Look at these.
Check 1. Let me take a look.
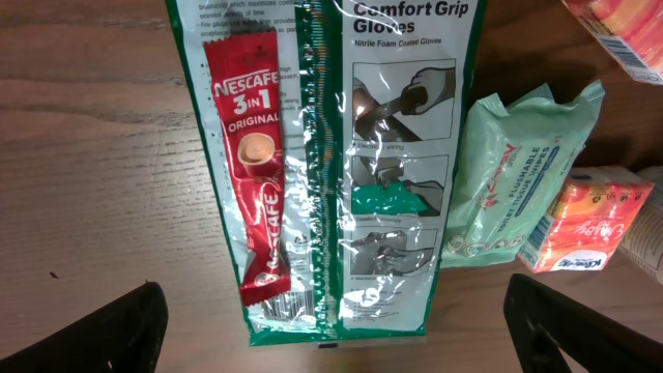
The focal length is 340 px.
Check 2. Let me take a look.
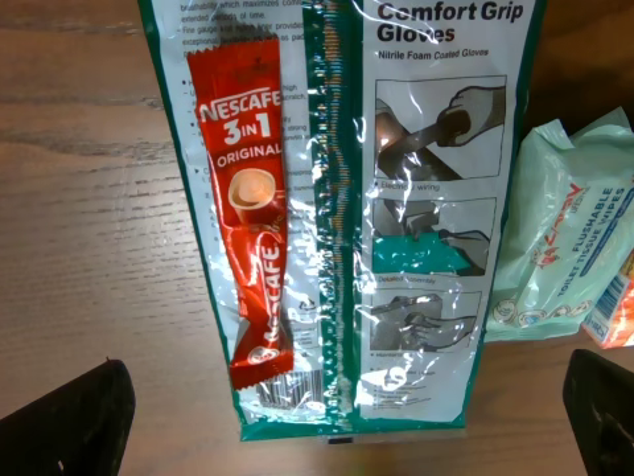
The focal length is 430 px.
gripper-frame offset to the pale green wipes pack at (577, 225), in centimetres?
Right by 10.0 cm, up by 0.0 cm, forward by 9.5 cm.

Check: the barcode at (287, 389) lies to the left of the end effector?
Yes.

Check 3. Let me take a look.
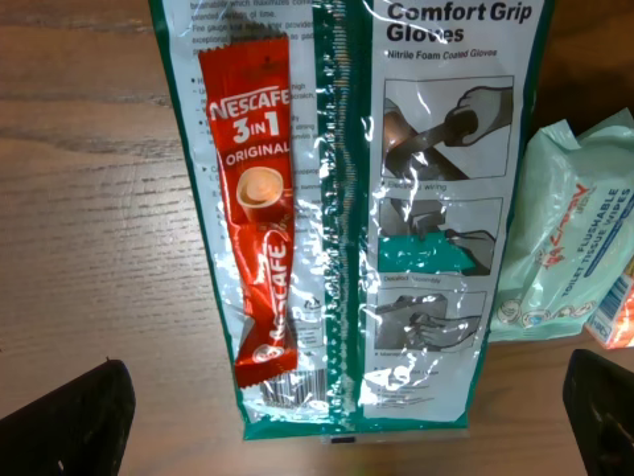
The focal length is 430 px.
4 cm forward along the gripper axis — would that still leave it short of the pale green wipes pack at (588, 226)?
Yes.

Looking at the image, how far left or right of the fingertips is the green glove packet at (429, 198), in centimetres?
Right by 3.7 cm.

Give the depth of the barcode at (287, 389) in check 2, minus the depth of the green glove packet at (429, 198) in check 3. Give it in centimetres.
5.8 cm.

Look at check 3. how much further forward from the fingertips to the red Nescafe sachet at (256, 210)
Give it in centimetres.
8.4 cm.

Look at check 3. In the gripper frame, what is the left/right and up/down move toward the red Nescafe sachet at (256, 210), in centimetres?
Left by 3.3 cm, up by 1.1 cm.

